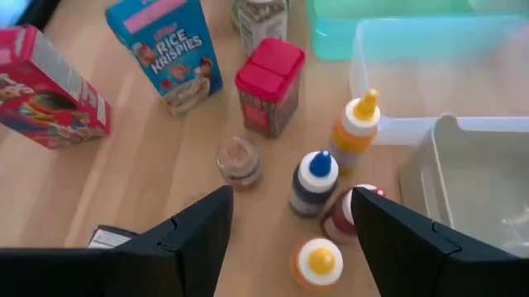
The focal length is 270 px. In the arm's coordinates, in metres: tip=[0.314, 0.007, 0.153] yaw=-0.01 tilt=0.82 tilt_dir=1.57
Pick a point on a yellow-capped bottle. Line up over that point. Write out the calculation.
Yellow-capped bottle: pixel (355, 127)
Spot straight below the gripper: (280, 248)
Gap right in the picture ≈ 0.057 m
Gap up in the picture ≈ 0.077 m
Picture right, in the arm's axes = (cos(yaw), sin(yaw)) = (cos(-0.01), sin(-0.01)) = (1.000, -0.010)
Picture up, in the arm's axes = (-sin(yaw), cos(yaw)) = (0.010, 1.000)
Move = gap right × picture right + gap up × picture up = 0.057 × (1.000, -0.010) + 0.077 × (0.010, 1.000) = (0.058, 0.076) m
New position = tip + move = (0.314, 0.007) + (0.058, 0.076) = (0.372, 0.083) m
Distance to move = √(0.058² + 0.076²) = 0.096 m
Already lined up (within 0.02 m)? 0.096 ≥ 0.02, so no
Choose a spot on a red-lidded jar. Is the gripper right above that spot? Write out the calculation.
Red-lidded jar: pixel (267, 78)
Spot straight below the gripper: (280, 248)
Gap right in the picture ≈ -0.010 m
Gap up in the picture ≈ 0.135 m
Picture right, in the arm's axes = (cos(yaw), sin(yaw)) = (cos(-0.01), sin(-0.01)) = (1.000, -0.010)
Picture up, in the arm's axes = (-sin(yaw), cos(yaw)) = (0.010, 1.000)
Move = gap right × picture right + gap up × picture up = -0.010 × (1.000, -0.010) + 0.135 × (0.010, 1.000) = (-0.009, 0.135) m
New position = tip + move = (0.314, 0.007) + (-0.009, 0.135) = (0.305, 0.142) m
Distance to move = √((-0.009)² + 0.135²) = 0.135 m
Lined up (within 0.02 m)? 0.135 ≥ 0.02, so no
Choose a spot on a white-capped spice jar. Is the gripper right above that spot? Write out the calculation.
White-capped spice jar: pixel (263, 13)
Spot straight below the gripper: (280, 248)
Gap right in the picture ≈ -0.014 m
Gap up in the picture ≈ 0.220 m
Picture right, in the arm's axes = (cos(yaw), sin(yaw)) = (cos(-0.01), sin(-0.01)) = (1.000, -0.010)
Picture up, in the arm's axes = (-sin(yaw), cos(yaw)) = (0.010, 1.000)
Move = gap right × picture right + gap up × picture up = -0.014 × (1.000, -0.010) + 0.220 × (0.010, 1.000) = (-0.012, 0.220) m
New position = tip + move = (0.314, 0.007) + (-0.012, 0.220) = (0.302, 0.227) m
Distance to move = √((-0.012)² + 0.220²) = 0.220 m
Lined up (within 0.02 m)? 0.220 ≥ 0.02, so no
